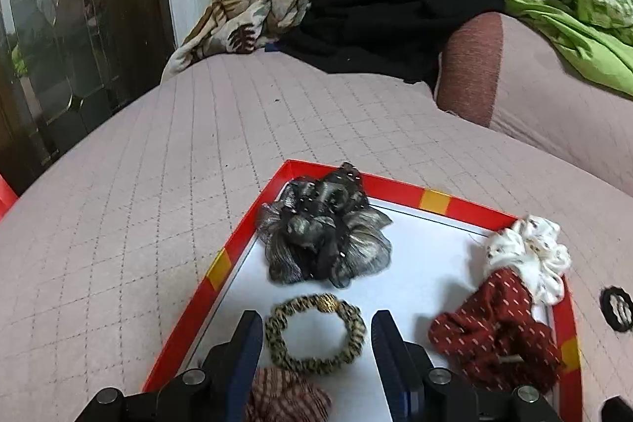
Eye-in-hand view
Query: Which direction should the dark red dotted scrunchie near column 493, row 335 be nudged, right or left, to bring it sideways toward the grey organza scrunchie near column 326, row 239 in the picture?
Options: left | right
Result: left
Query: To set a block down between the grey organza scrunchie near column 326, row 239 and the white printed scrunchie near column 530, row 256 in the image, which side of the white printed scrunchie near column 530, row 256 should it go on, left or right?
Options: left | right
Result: left
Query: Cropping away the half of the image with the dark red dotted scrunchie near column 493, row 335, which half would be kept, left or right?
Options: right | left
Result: left
